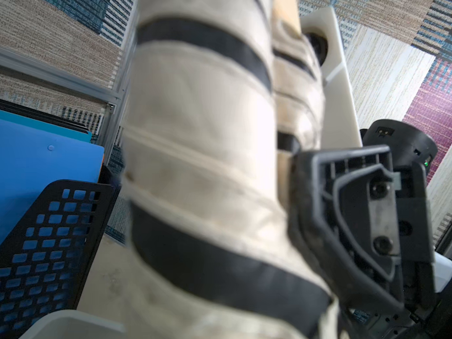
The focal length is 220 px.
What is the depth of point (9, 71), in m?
0.431
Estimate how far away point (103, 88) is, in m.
0.619
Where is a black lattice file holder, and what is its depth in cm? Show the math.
Pixel: (30, 281)
Opposite edges: (8, 234), (80, 294)
Size in pixels = √((80 − 8)² + (294 − 234)²) = 94 px
True size ≈ 15.5 cm
Depth = focal length × true size ÷ size in pixels = 220 × 15.5 ÷ 94 = 36.3 cm
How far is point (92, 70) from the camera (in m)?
0.592
